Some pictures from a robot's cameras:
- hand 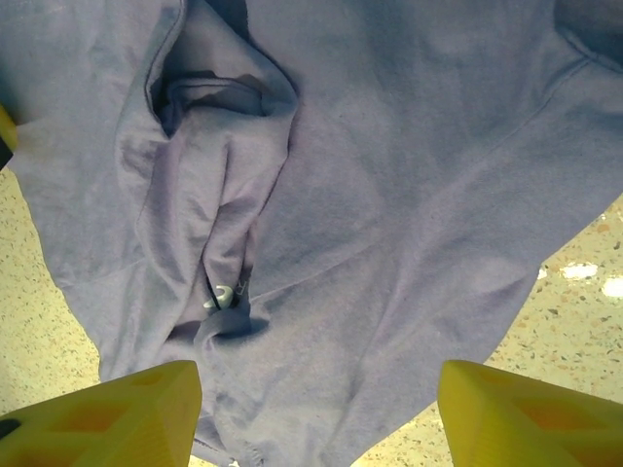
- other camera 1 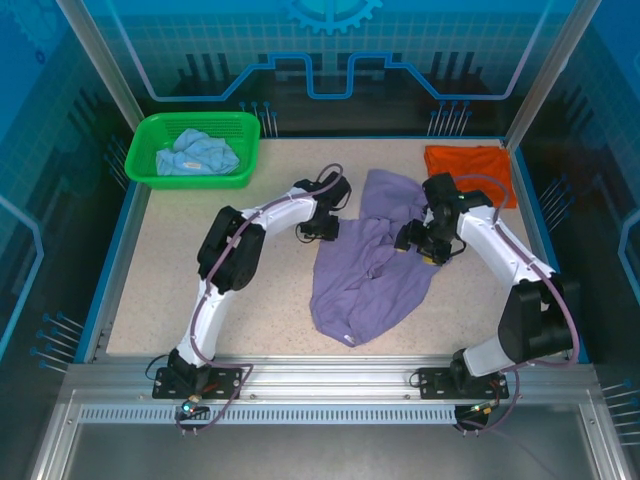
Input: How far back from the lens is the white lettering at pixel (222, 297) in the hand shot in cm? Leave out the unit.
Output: 22.0
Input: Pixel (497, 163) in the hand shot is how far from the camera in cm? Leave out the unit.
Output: 16.4
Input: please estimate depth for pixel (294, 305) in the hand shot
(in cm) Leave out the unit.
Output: 20.4
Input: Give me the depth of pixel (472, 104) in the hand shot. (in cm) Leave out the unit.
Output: 15.9
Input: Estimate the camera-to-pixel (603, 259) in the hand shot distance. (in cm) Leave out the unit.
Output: 16.4
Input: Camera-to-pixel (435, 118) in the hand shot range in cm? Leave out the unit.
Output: 16.4
